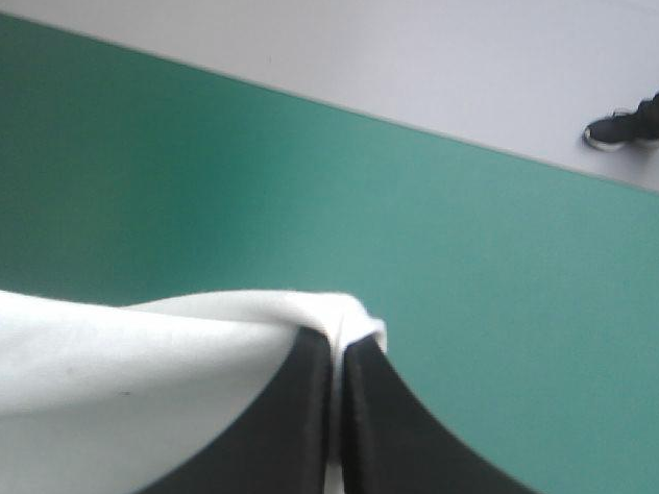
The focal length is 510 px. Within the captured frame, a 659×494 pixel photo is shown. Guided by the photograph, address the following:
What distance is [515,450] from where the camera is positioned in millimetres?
439

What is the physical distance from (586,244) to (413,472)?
53.3cm

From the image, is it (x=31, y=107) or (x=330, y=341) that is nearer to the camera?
(x=330, y=341)

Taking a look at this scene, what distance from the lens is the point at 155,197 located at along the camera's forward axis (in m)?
0.53

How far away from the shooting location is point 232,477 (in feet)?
0.21

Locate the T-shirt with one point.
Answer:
(132,350)

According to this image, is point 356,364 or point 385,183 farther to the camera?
point 385,183

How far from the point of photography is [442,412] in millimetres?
450

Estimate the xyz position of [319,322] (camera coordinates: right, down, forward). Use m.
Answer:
(-0.002, 0.017, 0.117)

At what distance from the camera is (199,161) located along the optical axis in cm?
56.0

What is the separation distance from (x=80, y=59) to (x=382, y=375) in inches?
26.00

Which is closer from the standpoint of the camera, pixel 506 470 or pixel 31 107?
pixel 506 470

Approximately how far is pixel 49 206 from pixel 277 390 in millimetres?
516

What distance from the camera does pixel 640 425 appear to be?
454mm

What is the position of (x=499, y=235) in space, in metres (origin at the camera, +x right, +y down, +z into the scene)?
(0.176, -0.013, 0.534)

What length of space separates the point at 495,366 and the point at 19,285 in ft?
1.44

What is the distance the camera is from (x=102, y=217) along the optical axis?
1.702ft

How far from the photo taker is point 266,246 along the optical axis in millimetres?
515
